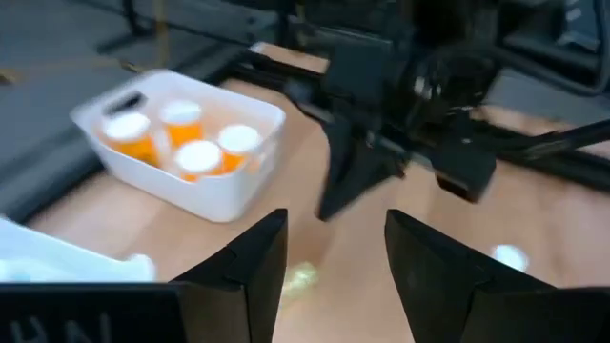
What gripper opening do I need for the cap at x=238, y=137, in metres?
Best guess: 0.045 m.
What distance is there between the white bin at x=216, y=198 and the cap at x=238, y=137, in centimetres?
Just about 7.3 cm.
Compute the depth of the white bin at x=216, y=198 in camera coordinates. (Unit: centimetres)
Looks like 30.6 cm.
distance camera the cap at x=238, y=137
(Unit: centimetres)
I'd estimate 33.8 cm.
